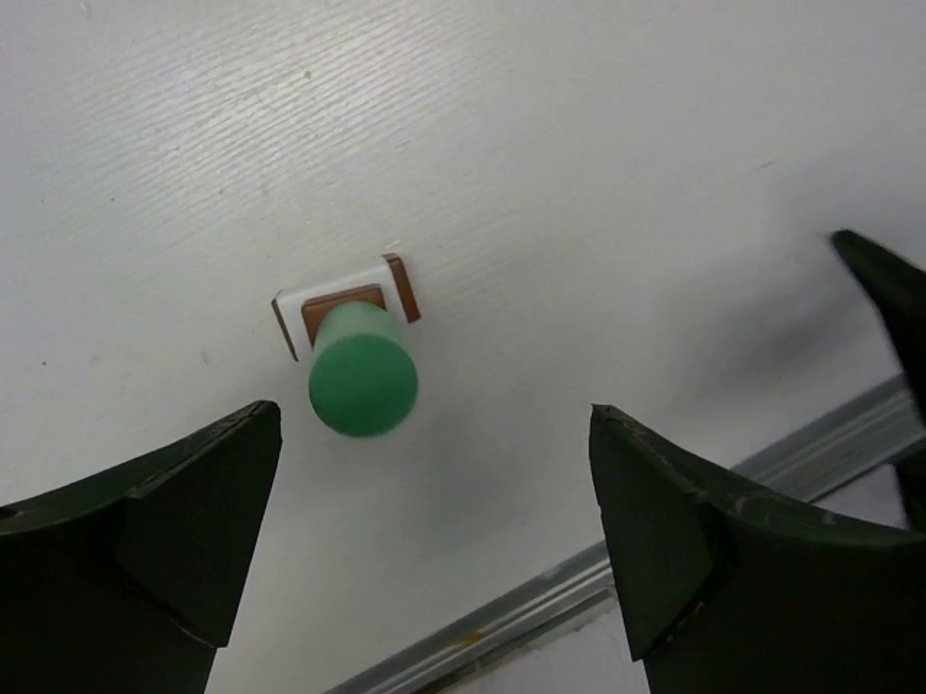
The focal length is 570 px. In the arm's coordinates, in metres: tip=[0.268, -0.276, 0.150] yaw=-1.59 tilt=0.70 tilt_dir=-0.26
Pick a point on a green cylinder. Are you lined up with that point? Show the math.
Green cylinder: at (365, 375)
Spot straight below the gripper: (428, 408)
Offset right in the image ≈ -0.016 m
Offset up in the image ≈ 0.011 m
Image right, in the arm's axes = (cos(yaw), sin(yaw)) = (cos(-1.59), sin(-1.59)) = (-0.019, -1.000)
Image up, in the arm's axes = (-sin(yaw), cos(yaw)) = (1.000, -0.019)
Move = offset right * image right + offset up * image up = -0.016 * (-0.019, -1.000) + 0.011 * (1.000, -0.019) = (0.011, 0.016) m
Target = tip + move = (0.268, -0.276) + (0.011, 0.016) = (0.279, -0.260) m
Distance to move = sqrt(0.011^2 + 0.016^2) = 0.019 m
Lined up (within 0.02 m)? 0.019 < 0.02, so yes
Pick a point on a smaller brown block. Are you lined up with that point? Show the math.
Smaller brown block: at (316, 310)
Spot straight below the gripper: (428, 408)
Offset right in the image ≈ -0.031 m
Offset up in the image ≈ 0.020 m
Image right, in the arm's axes = (cos(yaw), sin(yaw)) = (cos(-1.59), sin(-1.59)) = (-0.019, -1.000)
Image up, in the arm's axes = (-sin(yaw), cos(yaw)) = (1.000, -0.019)
Move = offset right * image right + offset up * image up = -0.031 * (-0.019, -1.000) + 0.020 * (1.000, -0.019) = (0.021, 0.031) m
Target = tip + move = (0.268, -0.276) + (0.021, 0.031) = (0.289, -0.245) m
Distance to move = sqrt(0.021^2 + 0.031^2) = 0.037 m
Lined up (within 0.02 m)? 0.037 >= 0.02, so no
